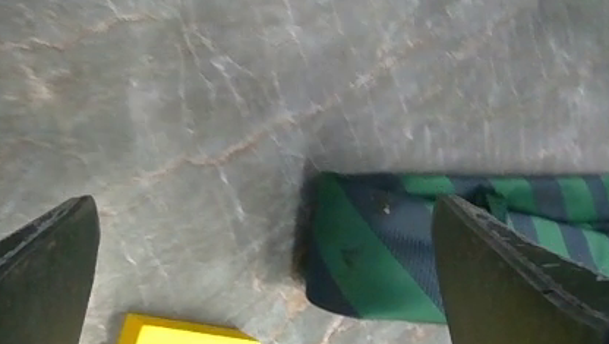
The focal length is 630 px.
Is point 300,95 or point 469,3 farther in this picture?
point 469,3

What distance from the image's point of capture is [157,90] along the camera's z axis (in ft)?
0.676

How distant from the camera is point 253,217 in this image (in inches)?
9.47

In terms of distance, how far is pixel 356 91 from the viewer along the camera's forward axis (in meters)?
0.267

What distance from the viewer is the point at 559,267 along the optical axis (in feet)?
0.336

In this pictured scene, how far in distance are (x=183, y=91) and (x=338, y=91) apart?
0.238 ft

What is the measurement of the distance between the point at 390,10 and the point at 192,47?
0.101 meters

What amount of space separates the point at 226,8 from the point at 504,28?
6.81 inches

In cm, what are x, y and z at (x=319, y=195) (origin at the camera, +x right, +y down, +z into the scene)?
(0.5, 0.9, 24.3)

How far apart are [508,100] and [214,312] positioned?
199mm

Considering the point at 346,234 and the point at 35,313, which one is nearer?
the point at 35,313

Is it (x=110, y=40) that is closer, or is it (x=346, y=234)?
(x=110, y=40)

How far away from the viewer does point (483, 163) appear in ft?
1.096

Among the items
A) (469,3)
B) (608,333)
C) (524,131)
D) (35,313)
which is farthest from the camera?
(524,131)

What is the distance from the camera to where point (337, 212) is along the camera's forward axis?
23.3 cm

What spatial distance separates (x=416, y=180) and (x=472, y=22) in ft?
0.285

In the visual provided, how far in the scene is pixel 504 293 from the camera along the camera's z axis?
0.347ft

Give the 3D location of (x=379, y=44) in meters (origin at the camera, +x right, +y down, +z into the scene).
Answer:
(0.032, -0.055, 0.272)

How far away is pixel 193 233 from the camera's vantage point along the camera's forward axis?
224 millimetres

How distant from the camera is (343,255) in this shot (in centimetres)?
23.1

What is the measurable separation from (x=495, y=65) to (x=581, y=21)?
0.305 ft

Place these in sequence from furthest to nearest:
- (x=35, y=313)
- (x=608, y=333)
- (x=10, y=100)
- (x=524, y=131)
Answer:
(x=524, y=131) > (x=10, y=100) > (x=35, y=313) > (x=608, y=333)

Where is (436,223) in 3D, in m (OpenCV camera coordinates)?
(0.030, 0.011, 0.146)
